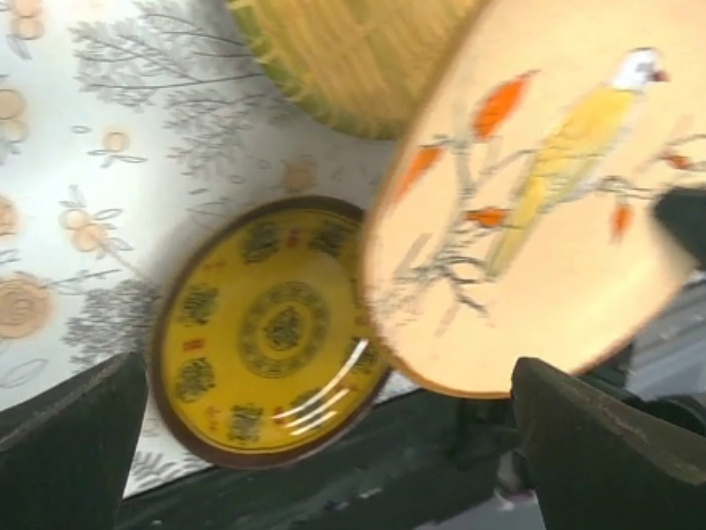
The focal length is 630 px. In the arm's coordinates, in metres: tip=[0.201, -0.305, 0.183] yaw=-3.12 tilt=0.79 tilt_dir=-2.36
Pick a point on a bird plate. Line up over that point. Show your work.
Bird plate: pixel (625, 67)
Going straight down, the gripper lands at: (112, 229)
Offset right in the image ≈ 0.149 m
Offset up in the image ≈ 0.067 m
Image right, in the arm's axes = (cos(yaw), sin(yaw)) = (cos(-3.12), sin(-3.12)) = (-1.000, -0.022)
Image up, in the arm's axes = (-sin(yaw), cos(yaw)) = (0.022, -1.000)
Move = offset right × image right + offset up × image up = 0.149 × (-1.000, -0.022) + 0.067 × (0.022, -1.000) = (-0.148, -0.070) m
Goal = tip + move = (0.201, -0.305) + (-0.148, -0.070) = (0.053, -0.375) m
Distance to move = √((-0.148)² + (-0.070)²) = 0.164 m
Lined up to begin with (within 0.02 m)? 0.164 ≥ 0.02, so no
